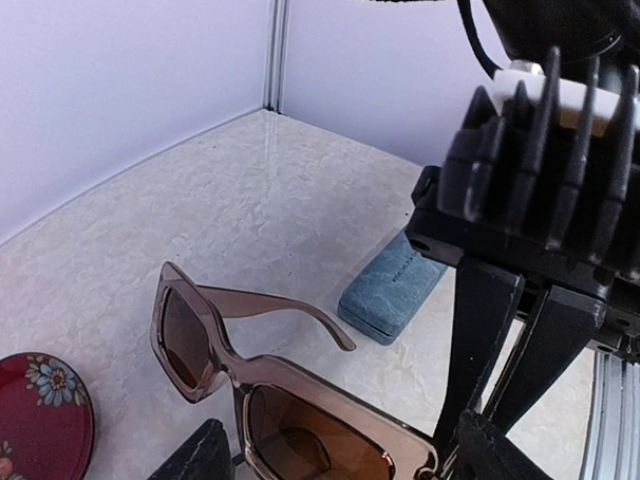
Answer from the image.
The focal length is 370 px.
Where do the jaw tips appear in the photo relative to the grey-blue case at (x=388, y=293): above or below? In the photo, the jaw tips are below the grey-blue case at (x=388, y=293).
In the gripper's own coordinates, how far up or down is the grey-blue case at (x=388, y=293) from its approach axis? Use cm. The up/down move of the end effector in its own frame that lines it up with the grey-blue case at (x=388, y=293) is 10.3 centimetres down.
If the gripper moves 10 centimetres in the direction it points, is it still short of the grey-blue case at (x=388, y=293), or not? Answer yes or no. yes
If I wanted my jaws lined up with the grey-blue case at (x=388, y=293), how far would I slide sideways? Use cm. For the grey-blue case at (x=388, y=293): 4.7 centimetres to the right.
